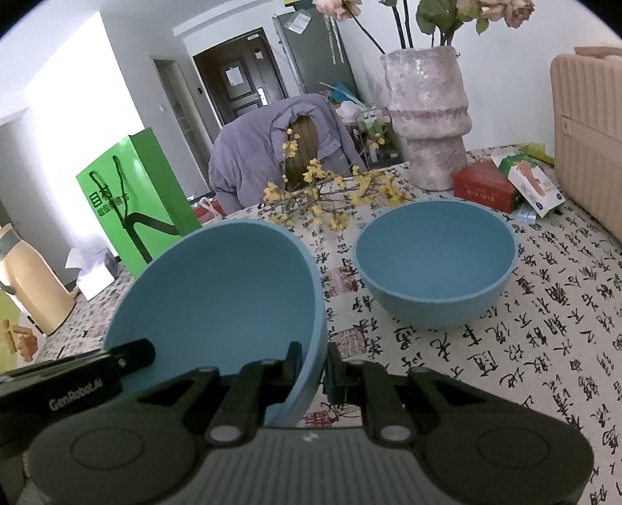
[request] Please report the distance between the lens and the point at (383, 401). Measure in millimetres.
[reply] 71mm
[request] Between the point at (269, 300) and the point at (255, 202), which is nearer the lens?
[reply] the point at (269, 300)
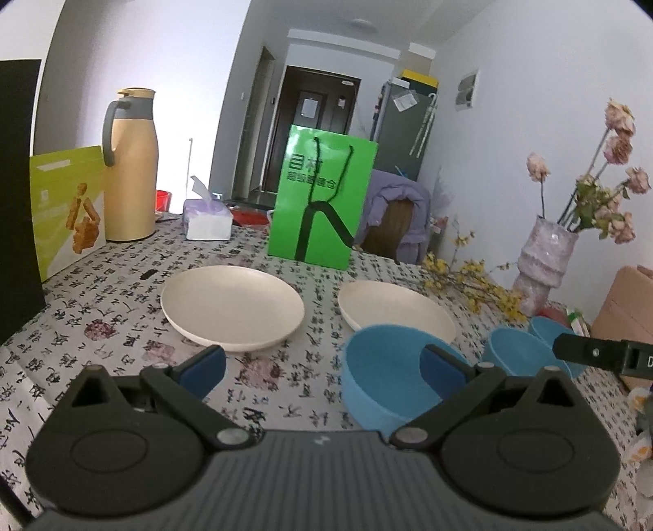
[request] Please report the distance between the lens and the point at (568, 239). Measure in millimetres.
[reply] 556mm
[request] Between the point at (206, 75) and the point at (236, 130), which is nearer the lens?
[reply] the point at (206, 75)
